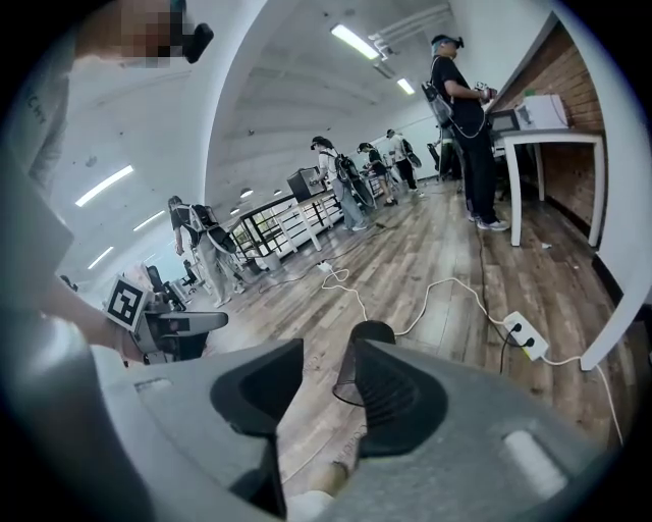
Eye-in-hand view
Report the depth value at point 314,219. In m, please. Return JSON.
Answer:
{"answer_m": 3.546}
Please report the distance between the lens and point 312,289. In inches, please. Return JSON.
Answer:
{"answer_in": 55.5}
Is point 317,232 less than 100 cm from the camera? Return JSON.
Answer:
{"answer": false}
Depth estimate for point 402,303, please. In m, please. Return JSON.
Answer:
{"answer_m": 0.826}
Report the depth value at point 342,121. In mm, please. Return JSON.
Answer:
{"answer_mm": 4253}
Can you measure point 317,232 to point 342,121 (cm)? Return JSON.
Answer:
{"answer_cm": 450.7}
